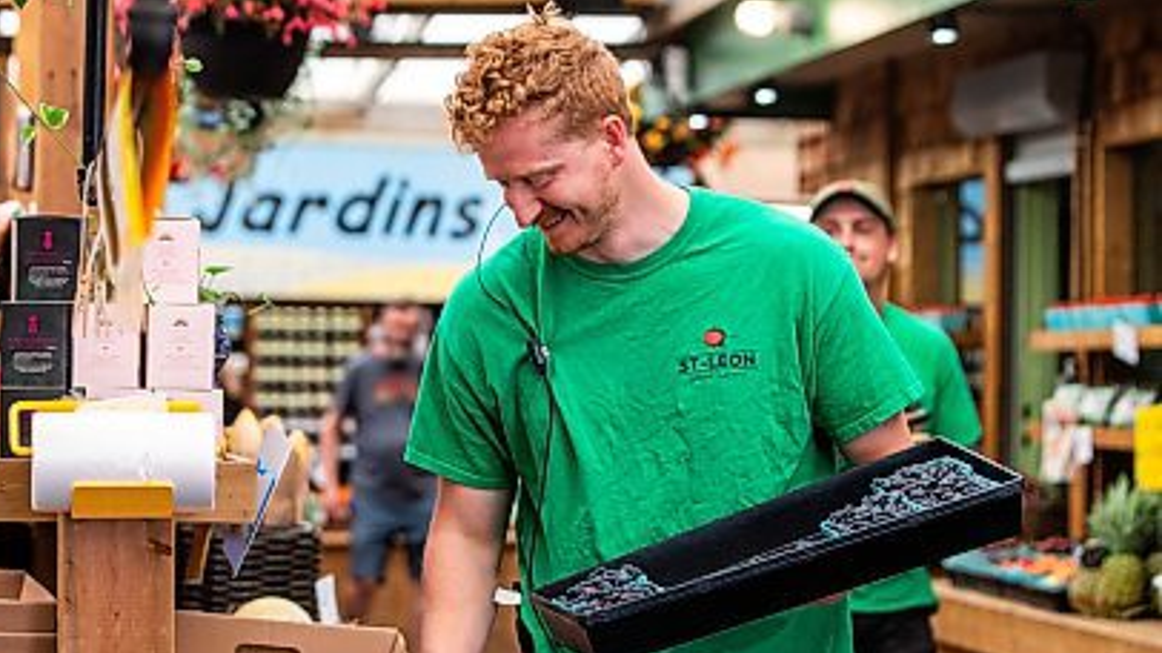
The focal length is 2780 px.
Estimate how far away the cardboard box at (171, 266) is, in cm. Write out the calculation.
Endpoints: (171, 217), (171, 304)
Physical span ≈ 14.6 cm
Apparent span = 304 − 217 = 87 px
Depth = focal length × physical span / apparent span = 2780 × 14.6 / 87 = 466.5 cm
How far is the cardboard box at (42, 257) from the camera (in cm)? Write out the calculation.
Endpoints: (46, 214), (46, 301)
Physical span ≈ 15.0 cm
Apparent span = 301 − 214 = 87 px
Depth = focal length × physical span / apparent span = 2780 × 15.0 / 87 = 479.3 cm
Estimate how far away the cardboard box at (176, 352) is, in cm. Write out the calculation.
Endpoints: (180, 304), (180, 390)
Physical span ≈ 14.3 cm
Apparent span = 390 − 304 = 86 px
Depth = focal length × physical span / apparent span = 2780 × 14.3 / 86 = 462.3 cm
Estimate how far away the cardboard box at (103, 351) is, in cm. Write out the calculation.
Endpoints: (107, 303), (107, 396)
Physical span ≈ 15.5 cm
Apparent span = 396 − 303 = 93 px
Depth = focal length × physical span / apparent span = 2780 × 15.5 / 93 = 463.3 cm
